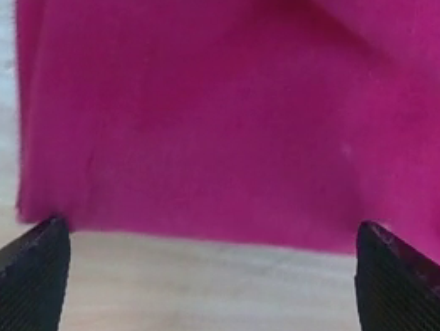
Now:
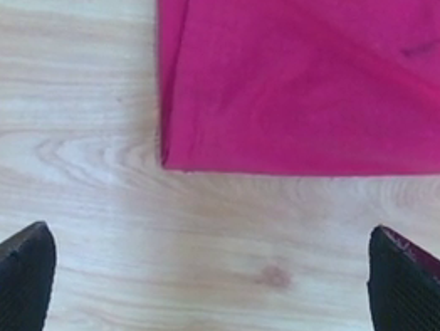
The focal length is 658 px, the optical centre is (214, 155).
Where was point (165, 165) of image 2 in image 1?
out of view
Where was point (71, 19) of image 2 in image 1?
out of view
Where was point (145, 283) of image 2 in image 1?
out of view
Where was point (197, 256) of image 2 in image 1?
out of view
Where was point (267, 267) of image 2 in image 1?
out of view
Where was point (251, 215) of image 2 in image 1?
out of view
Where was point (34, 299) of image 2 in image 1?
on the gripper
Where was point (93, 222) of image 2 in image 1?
out of view
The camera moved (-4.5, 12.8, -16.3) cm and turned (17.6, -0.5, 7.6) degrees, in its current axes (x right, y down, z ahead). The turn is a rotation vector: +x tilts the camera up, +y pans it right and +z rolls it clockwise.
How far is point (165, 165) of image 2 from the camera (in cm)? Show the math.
Match in image 1: out of view, so can't triangulate
Depth: about 32.0 cm
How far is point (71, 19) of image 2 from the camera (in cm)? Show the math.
Match in image 1: out of view, so can't triangulate
Depth: about 31.2 cm
